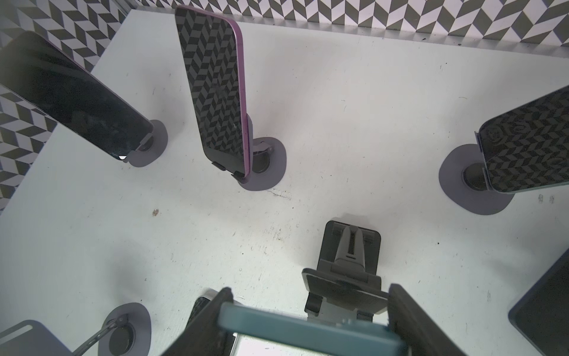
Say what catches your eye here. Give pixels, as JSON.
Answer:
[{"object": "black folding phone stand", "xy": [349, 246]}]

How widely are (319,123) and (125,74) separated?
0.437m

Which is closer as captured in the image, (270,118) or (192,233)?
(192,233)

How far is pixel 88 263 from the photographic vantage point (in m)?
0.310

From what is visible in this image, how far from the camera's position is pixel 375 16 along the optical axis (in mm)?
327

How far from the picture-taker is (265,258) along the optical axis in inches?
10.53

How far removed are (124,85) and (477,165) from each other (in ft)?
2.068

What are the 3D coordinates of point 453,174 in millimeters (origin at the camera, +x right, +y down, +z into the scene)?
(191, -16, 253)

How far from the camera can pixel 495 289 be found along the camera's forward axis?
21.7 centimetres

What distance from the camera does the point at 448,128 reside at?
273 mm

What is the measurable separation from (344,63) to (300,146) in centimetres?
15.5

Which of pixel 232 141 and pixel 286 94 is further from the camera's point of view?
pixel 286 94

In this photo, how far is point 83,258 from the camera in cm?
31.4

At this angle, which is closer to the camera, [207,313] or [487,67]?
[207,313]

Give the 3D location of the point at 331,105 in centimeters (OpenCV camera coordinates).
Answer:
(4.4, -12.1, 31.2)

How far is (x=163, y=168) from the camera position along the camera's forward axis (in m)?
0.336

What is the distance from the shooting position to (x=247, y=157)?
0.227 m

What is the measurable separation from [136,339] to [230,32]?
368mm
